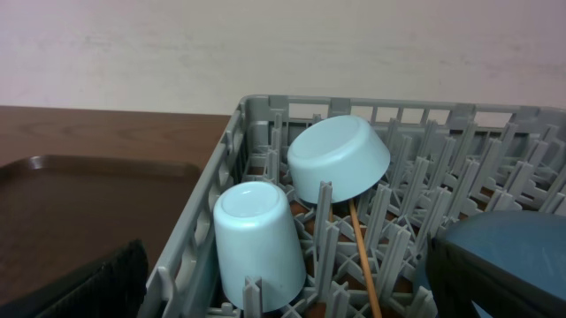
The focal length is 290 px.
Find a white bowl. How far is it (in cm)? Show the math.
Pixel: (339, 151)
Edges: (292, 181), (379, 138)
Size in pixels = √((379 − 292)² + (181 − 138)²) = 97 px
True size ≈ 10.2 cm
Distance = focal length × true size ÷ size in pixels = 290 × 10.2 ÷ 97 = 30.5 cm
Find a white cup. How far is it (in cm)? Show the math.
Pixel: (258, 246)
Edges: (218, 252), (298, 241)
Size in pixels = √((298 − 218)² + (252 − 241)²) = 81 px
True size ≈ 6.1 cm
Distance = focal length × true size ÷ size in pixels = 290 × 6.1 ÷ 81 = 21.8 cm
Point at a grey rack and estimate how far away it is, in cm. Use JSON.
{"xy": [476, 166], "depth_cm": 30.6}
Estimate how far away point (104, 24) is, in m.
0.55
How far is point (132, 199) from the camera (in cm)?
37.3
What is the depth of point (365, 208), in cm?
32.6
